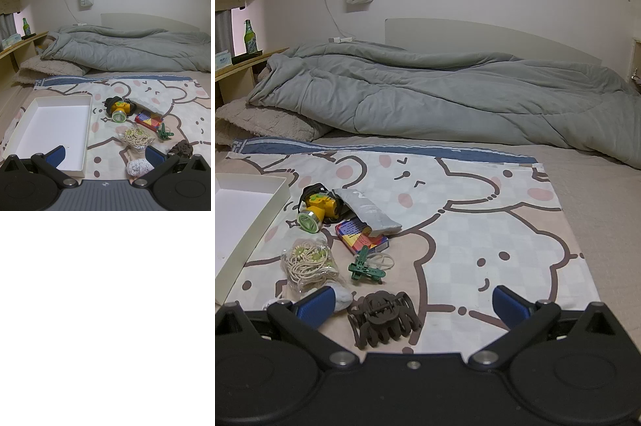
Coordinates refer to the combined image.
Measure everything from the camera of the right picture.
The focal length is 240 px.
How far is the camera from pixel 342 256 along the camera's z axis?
38.4cm

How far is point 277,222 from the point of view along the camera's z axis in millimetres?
443

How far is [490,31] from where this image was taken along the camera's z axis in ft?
2.972

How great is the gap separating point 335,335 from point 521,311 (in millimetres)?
279

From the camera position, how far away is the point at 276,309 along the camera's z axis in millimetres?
71

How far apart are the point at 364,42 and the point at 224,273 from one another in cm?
107.7

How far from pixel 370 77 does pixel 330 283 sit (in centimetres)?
74.2

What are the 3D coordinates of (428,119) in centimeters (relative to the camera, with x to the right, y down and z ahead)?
(0.4, -28.7, 70.7)

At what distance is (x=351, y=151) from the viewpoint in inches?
23.47

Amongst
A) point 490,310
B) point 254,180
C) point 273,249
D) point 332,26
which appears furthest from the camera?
point 332,26

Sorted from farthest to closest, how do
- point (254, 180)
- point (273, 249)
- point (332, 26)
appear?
point (332, 26) → point (254, 180) → point (273, 249)

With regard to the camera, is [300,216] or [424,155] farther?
[424,155]

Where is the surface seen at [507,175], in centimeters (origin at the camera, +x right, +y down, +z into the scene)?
(19.2, -9.1, 56.7)

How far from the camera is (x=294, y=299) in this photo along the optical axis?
30.8 centimetres

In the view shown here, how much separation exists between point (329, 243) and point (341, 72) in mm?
673

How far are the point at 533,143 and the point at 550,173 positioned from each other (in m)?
0.172

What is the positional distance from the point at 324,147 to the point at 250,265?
0.444m

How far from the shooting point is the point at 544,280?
357mm

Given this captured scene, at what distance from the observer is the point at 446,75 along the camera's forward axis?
0.802m

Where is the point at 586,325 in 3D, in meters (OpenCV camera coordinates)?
(0.054, 0.037, 0.064)

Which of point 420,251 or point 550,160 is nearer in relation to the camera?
point 420,251

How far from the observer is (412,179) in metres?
0.542
